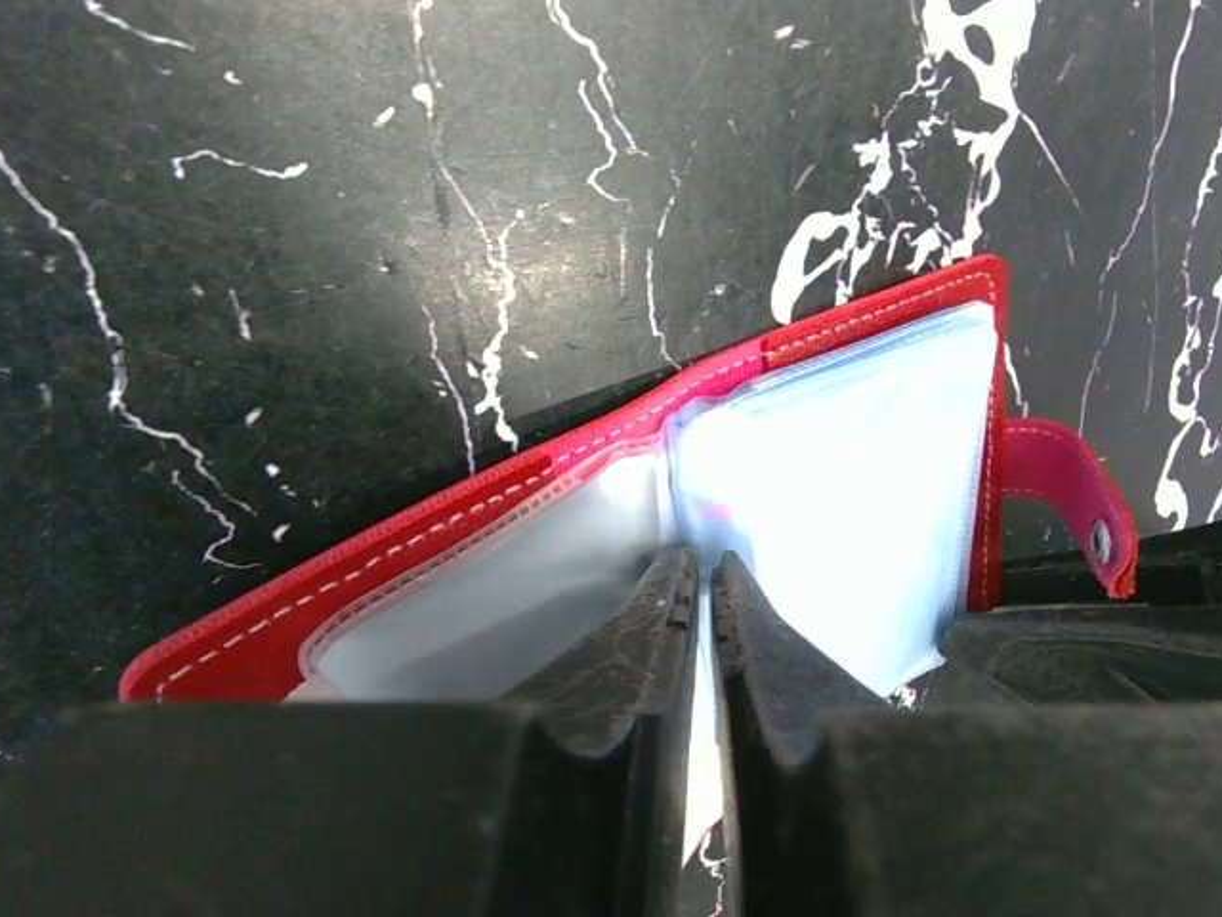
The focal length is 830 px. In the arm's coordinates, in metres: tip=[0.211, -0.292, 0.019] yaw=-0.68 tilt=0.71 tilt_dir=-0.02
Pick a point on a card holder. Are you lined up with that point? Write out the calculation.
Card holder: at (820, 449)
Where the gripper would land if it went straight down: (686, 553)
Gap right in the image ≈ 0.024 m
Gap up in the image ≈ 0.018 m
Image right, in the arm's axes = (cos(yaw), sin(yaw)) = (cos(-0.68), sin(-0.68)) = (0.778, -0.629)
Image up, in the arm's axes = (-sin(yaw), cos(yaw)) = (0.629, 0.778)
Move = gap right × image right + gap up × image up = 0.024 × (0.778, -0.629) + 0.018 × (0.629, 0.778) = (0.030, -0.001) m
New position = tip + move = (0.211, -0.292) + (0.030, -0.001) = (0.241, -0.293) m
Length of the move = √(0.030² + (-0.001)²) = 0.030 m
Lined up (within 0.02 m)? 0.030 ≥ 0.02, so no
